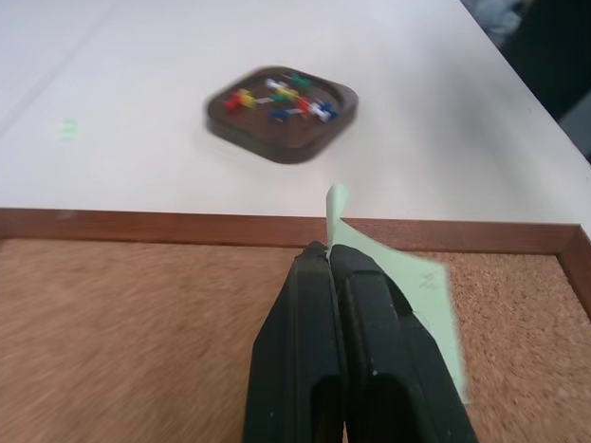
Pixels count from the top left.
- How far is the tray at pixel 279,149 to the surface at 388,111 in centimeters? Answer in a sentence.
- Between the tray at pixel 279,149 and the surface at 388,111, the distance is 10.0 centimetres.
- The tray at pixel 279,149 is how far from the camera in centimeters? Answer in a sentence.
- From the look of it, the tray at pixel 279,149 is 23.3 centimetres from the camera.
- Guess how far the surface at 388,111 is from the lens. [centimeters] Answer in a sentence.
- In camera coordinates, the surface at 388,111 has a depth of 28.0 centimetres.
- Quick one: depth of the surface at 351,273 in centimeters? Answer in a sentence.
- The surface at 351,273 is at a depth of 7.5 centimetres.
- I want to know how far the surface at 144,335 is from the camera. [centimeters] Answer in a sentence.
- Measured from the camera, the surface at 144,335 is 14.5 centimetres away.
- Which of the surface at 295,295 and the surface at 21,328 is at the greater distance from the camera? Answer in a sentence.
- Of the surface at 295,295 and the surface at 21,328, the camera is farther from the surface at 21,328.
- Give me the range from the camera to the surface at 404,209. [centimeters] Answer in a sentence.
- Along the camera's viewing axis, the surface at 404,209 is 21.0 centimetres out.
